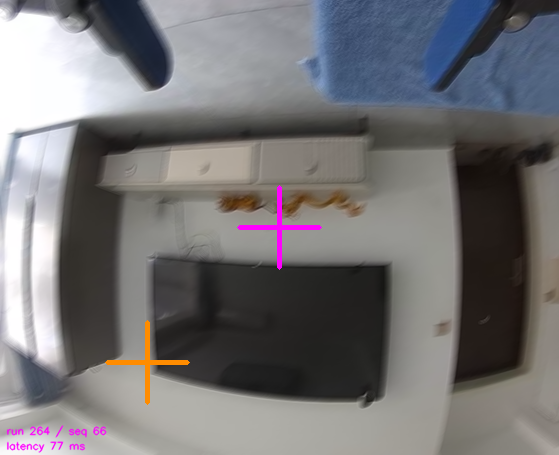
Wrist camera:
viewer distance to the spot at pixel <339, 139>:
1.55 m
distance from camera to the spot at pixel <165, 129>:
1.79 m
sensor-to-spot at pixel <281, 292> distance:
1.78 m
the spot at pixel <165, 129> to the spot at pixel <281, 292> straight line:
1.25 m
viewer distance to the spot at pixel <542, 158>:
1.72 m
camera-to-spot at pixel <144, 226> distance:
2.08 m
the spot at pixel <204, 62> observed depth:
1.09 m
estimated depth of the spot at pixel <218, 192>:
1.76 m
